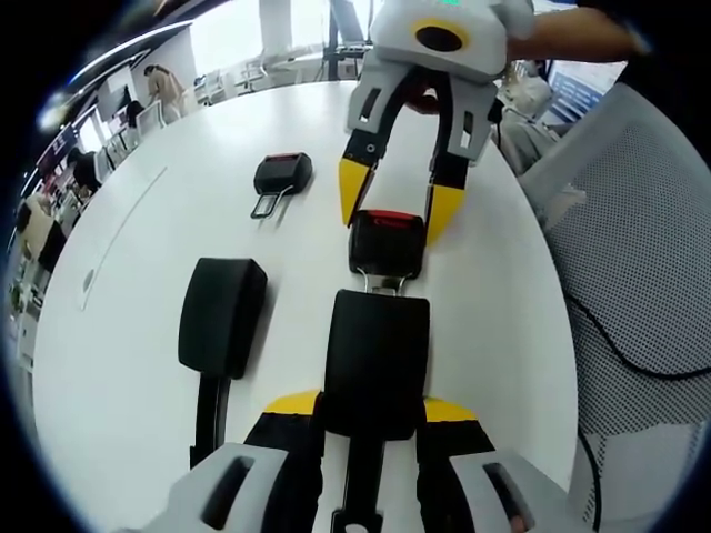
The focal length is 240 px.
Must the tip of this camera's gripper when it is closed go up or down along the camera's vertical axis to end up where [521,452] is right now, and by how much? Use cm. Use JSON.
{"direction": "down", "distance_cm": 5.4}

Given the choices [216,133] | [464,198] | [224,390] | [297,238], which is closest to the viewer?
[224,390]

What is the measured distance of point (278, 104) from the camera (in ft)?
1.195

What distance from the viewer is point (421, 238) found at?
0.500 ft

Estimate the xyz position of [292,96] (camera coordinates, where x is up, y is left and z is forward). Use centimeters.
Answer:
(43.8, 16.9, 39.6)

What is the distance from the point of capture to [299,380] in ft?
0.416

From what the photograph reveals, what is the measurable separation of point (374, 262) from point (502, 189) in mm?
195

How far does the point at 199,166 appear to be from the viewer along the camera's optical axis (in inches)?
9.85

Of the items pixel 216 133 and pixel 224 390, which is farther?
pixel 216 133

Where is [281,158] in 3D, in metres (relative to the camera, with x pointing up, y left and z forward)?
(0.125, 0.083, 0.198)

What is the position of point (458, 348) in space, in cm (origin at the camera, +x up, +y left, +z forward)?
(-4.1, -5.9, 13.8)

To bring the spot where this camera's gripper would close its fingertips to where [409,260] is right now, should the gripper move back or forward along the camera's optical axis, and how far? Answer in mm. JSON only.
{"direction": "forward", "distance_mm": 34}

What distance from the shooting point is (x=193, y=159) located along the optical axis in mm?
266

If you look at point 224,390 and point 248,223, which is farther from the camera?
point 248,223

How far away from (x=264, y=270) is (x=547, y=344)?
223mm

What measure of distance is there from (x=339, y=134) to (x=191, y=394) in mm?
327

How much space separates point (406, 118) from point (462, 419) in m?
0.398

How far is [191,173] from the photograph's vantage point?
0.242 metres

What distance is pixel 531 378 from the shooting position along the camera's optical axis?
0.126 meters

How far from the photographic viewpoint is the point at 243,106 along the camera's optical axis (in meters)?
0.395

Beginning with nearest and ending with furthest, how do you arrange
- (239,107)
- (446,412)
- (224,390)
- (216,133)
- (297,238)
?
(446,412) < (224,390) < (297,238) < (216,133) < (239,107)

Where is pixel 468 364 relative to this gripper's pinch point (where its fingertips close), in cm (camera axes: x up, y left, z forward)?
(0.7, -6.2, 1.7)

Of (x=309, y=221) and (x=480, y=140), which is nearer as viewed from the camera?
(x=480, y=140)

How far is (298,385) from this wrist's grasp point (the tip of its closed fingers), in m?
0.044

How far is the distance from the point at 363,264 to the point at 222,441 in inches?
5.87

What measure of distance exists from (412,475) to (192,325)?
15.6cm

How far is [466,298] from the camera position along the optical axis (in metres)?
0.156
